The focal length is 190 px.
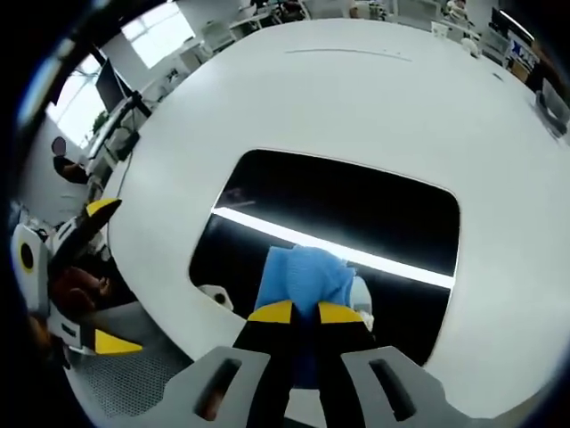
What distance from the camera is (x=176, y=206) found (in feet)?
0.678

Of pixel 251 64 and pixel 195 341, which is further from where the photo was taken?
pixel 251 64

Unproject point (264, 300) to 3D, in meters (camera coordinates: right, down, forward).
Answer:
(-0.022, 0.057, 0.119)

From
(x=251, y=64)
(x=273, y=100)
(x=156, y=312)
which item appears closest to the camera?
(x=156, y=312)

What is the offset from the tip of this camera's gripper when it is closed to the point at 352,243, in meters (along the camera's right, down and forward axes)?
(0.031, -0.036, 0.009)

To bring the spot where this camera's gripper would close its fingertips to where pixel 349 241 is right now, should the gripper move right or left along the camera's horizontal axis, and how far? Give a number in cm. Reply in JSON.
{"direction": "right", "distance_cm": 2.9}

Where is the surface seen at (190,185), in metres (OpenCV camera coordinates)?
(-0.137, -0.041, 0.213)

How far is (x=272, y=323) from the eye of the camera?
7.9cm

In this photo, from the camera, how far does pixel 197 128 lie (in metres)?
0.268

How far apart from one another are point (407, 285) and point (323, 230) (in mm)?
79

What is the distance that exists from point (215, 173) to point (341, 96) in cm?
19.3

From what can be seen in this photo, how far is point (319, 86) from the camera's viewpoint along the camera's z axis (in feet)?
0.764

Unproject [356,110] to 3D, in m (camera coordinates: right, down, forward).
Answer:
(0.075, -0.133, 0.196)

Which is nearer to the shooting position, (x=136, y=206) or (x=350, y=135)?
(x=350, y=135)

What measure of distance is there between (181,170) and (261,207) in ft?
0.536

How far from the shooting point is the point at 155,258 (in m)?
0.187

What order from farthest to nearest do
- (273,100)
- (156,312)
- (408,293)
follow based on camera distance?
(273,100) > (156,312) > (408,293)

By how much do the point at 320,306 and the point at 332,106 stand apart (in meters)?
0.223

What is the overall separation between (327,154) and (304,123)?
60 mm

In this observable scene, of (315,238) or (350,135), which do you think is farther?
(350,135)

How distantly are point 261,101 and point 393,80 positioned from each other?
216 millimetres

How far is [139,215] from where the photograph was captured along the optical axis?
229 millimetres

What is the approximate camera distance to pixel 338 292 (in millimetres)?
108

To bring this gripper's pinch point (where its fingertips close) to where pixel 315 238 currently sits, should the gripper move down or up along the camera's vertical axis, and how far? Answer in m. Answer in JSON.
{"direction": "up", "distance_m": 0.039}

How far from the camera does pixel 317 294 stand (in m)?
0.104

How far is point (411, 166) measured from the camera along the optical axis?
0.502ft

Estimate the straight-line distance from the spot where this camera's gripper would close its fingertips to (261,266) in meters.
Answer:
0.047
